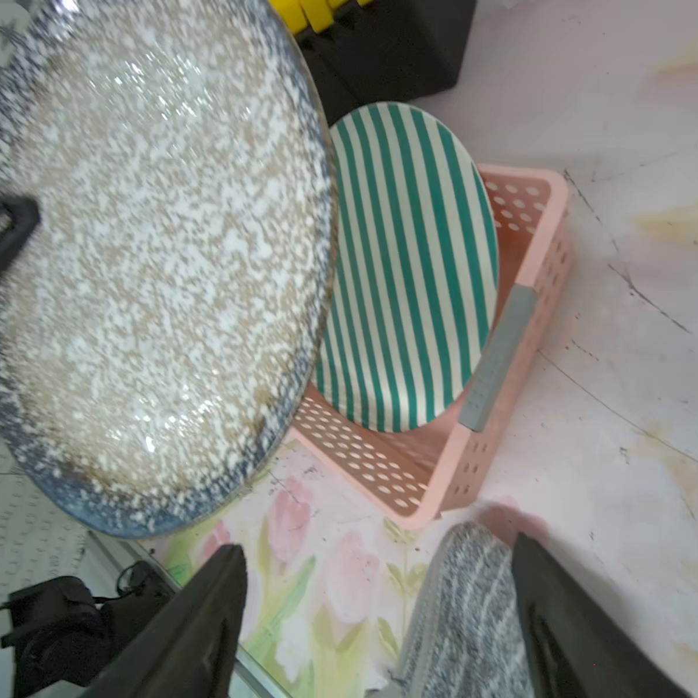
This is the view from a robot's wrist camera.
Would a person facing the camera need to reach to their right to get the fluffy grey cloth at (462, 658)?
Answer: no
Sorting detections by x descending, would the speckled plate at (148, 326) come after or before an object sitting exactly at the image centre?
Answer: after
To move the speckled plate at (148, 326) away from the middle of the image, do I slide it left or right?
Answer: left
